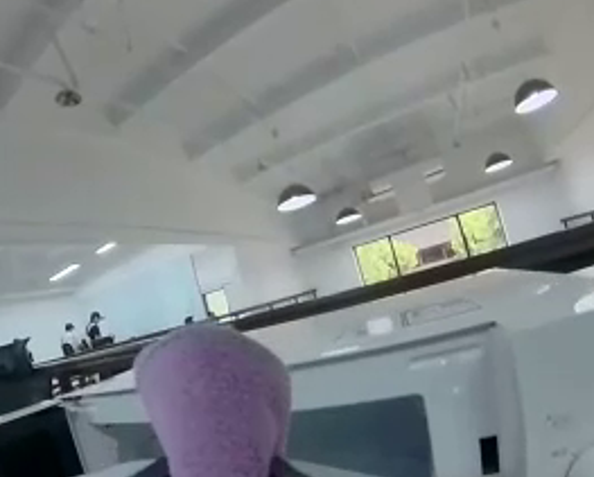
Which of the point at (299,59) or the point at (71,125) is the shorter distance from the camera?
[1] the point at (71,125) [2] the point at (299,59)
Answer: 1
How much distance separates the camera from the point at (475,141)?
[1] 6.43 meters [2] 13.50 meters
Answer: 1
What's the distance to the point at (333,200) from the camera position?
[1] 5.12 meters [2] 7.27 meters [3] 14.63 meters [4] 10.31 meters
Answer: 2
